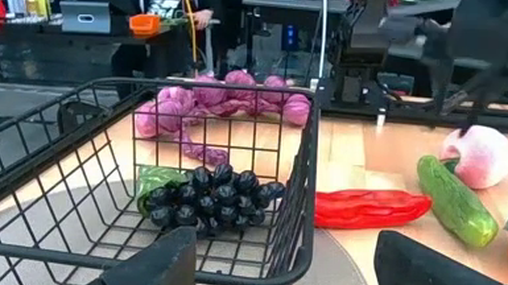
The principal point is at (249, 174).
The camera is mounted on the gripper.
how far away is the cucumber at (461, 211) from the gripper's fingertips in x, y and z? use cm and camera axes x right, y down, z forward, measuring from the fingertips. (20.2, 2.0, 31.5)
